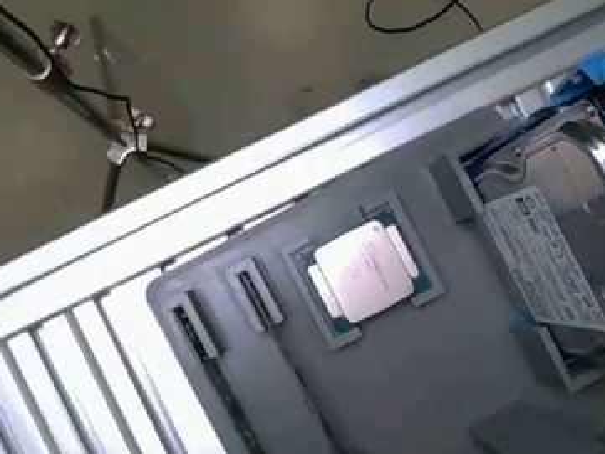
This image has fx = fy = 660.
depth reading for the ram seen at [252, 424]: 332mm
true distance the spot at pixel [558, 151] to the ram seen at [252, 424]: 199mm
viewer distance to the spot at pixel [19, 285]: 343mm
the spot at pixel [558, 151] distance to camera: 224mm
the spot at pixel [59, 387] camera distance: 339mm
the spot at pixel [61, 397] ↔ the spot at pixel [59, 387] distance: 6mm
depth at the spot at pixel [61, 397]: 336mm
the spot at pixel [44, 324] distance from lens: 341mm
